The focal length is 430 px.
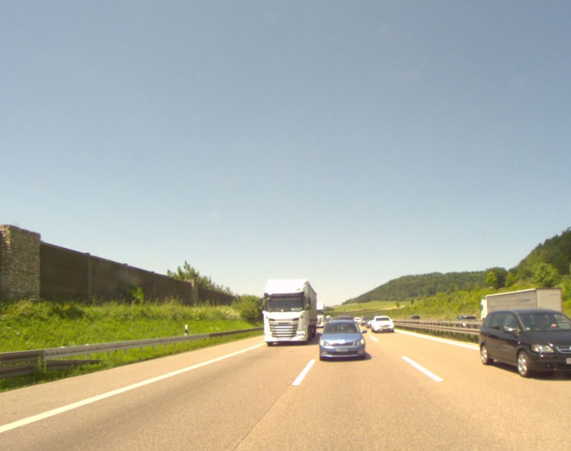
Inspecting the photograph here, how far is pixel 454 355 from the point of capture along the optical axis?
50.8 feet

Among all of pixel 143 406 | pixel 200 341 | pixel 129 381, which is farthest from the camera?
pixel 200 341

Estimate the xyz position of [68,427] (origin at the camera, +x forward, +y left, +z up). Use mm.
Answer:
(7146, 3552, -3365)

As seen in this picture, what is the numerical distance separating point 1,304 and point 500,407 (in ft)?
68.2

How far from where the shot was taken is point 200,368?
15.1 metres

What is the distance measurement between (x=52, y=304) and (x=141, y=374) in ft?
33.9

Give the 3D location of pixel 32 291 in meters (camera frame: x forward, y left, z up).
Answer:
(22.44, 11.93, -3.42)

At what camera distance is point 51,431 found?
6.90 metres

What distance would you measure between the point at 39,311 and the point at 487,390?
1963 cm

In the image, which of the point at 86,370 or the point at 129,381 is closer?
the point at 129,381

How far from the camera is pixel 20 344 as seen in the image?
1734cm

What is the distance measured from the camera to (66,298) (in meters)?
25.5

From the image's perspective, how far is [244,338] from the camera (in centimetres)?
3543

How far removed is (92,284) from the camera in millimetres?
28342

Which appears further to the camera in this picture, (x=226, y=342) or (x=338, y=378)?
(x=226, y=342)

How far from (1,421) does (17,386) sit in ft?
13.7

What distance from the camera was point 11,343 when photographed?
17114 millimetres

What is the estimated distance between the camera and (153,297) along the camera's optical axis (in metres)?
37.1

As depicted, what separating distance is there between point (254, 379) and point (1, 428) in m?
5.85

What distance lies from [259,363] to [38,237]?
14.0 m

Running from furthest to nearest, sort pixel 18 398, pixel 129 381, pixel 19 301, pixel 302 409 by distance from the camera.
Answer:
pixel 19 301 → pixel 129 381 → pixel 18 398 → pixel 302 409

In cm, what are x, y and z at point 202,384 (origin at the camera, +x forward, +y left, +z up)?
(1096, 212, -414)

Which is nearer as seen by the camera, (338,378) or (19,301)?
(338,378)
